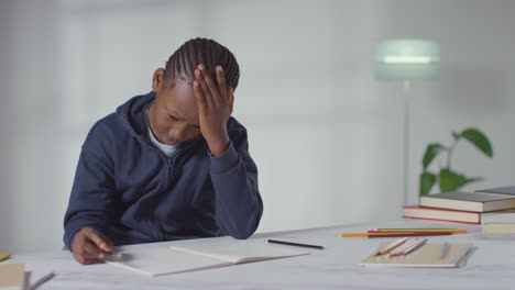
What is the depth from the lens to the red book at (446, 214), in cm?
275.6
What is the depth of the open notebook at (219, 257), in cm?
225.9
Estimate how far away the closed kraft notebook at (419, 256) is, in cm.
223.0
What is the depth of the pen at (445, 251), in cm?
230.4
